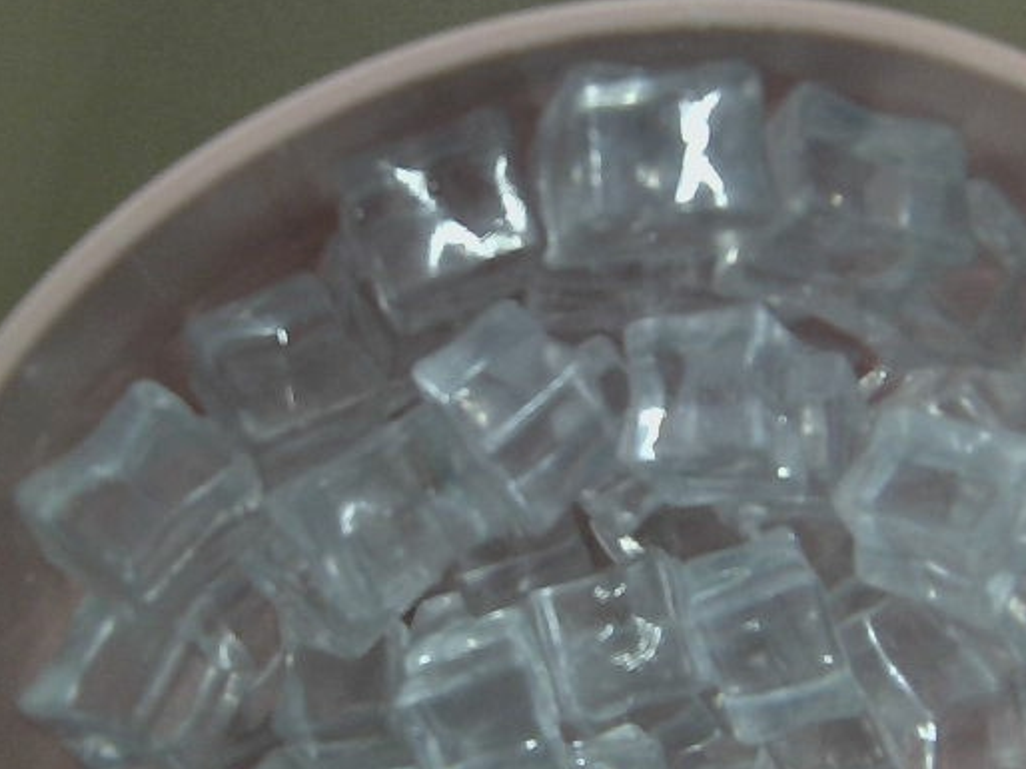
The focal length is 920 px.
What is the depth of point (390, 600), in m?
0.140
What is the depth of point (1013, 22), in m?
0.192
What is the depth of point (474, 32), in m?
0.094
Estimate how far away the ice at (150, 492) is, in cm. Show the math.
Physical size ~ 2.7 cm
Opposite edges: (70, 573), (215, 427)
Size in pixels = sqrt((215 - 70)**2 + (573 - 427)**2) = 206 px
Depth = focal length * physical size / size in pixels = 920 * 2.7 / 206 = 12.1 cm
